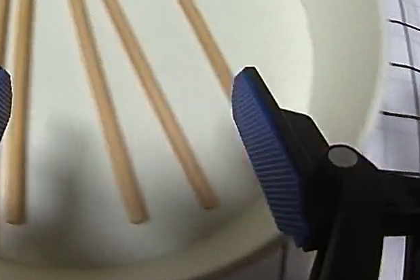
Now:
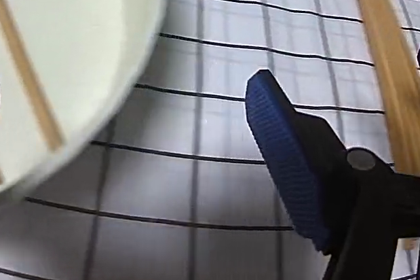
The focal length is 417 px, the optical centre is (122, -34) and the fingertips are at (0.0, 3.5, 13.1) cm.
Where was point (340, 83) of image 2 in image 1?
out of view
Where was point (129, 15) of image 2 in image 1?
[316, 32]
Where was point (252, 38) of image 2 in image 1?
[398, 56]
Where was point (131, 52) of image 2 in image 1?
[324, 71]
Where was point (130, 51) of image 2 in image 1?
[323, 71]
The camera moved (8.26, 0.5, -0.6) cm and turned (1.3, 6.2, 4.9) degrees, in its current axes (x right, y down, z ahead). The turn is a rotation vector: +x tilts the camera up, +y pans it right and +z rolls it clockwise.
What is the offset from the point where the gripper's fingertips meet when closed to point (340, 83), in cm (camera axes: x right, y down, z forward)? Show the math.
Same point in image 1: out of view, so can't triangulate
Estimated depth: about 24.0 cm
Right of the camera: about 14.4 cm
Down from the camera: about 7.7 cm
Offset = (right, down, depth) - fingertips = (14.4, 7.7, 24.0) - (0.0, 3.5, 13.1) = (14.4, 4.2, 10.9) cm
Between the fingers? no
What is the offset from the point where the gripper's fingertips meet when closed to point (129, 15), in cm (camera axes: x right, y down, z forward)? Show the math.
Same point in image 1: (316, 32)
Lens distortion: too large to triangulate
Estimated depth: about 22.2 cm
Right of the camera = (x - centre x) * depth / focal length = (129 - 122) * 22.2 / 417 = 0.4 cm
Down from the camera = (y - centre y) * depth / focal length = (15 - (-34)) * 22.2 / 417 = 2.6 cm
Offset = (right, down, depth) - fingertips = (0.4, 2.6, 22.2) - (0.0, 3.5, 13.1) = (0.4, -0.9, 9.1) cm
Between the fingers? no
